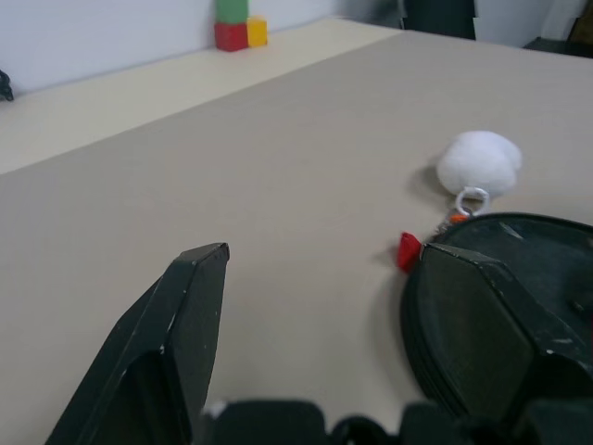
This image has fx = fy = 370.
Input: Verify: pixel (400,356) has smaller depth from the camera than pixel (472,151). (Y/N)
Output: Y
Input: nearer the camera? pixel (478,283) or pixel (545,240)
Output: pixel (478,283)
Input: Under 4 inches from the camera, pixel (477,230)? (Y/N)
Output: N
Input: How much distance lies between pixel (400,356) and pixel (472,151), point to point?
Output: about 6.5 inches
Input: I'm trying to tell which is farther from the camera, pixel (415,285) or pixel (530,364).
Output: pixel (415,285)
